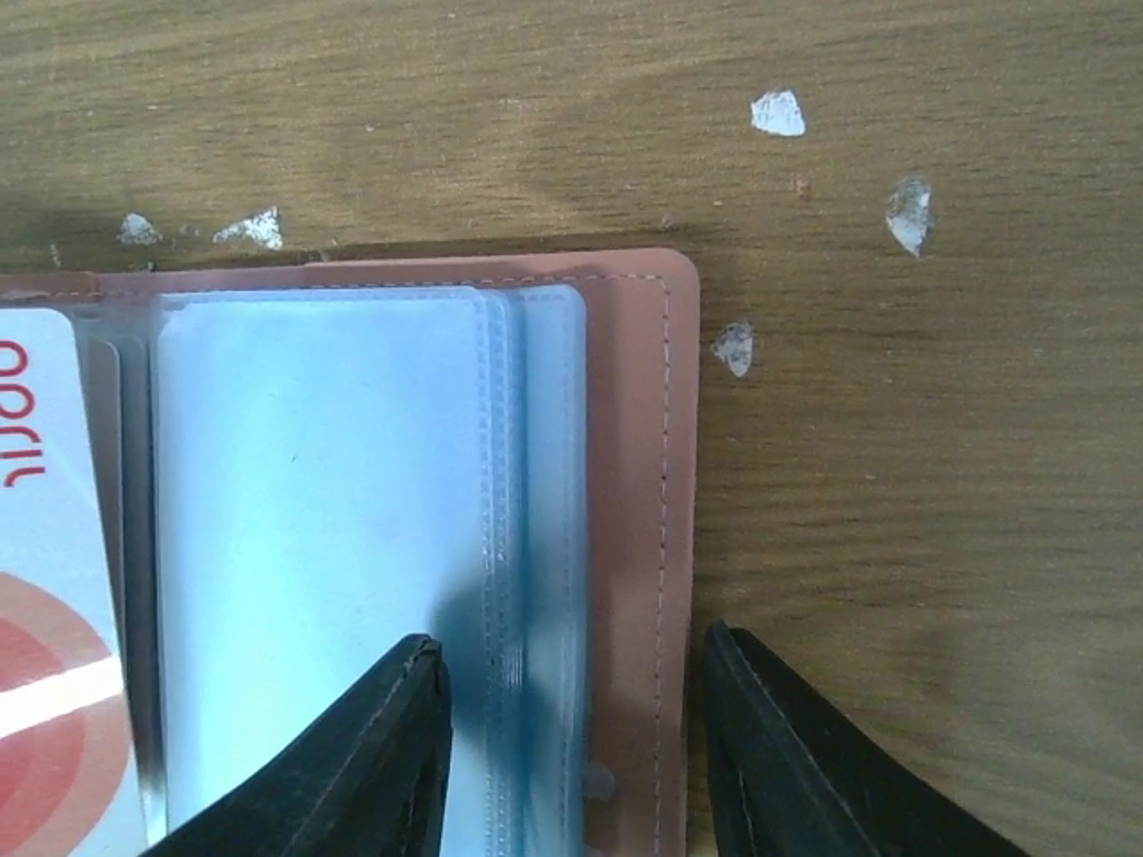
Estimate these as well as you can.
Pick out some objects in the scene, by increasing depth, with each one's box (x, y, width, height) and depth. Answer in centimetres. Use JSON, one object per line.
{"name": "brown leather wallet", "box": [0, 248, 698, 609], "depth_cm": 9.5}
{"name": "white and red card", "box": [0, 309, 146, 548], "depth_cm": 9.6}

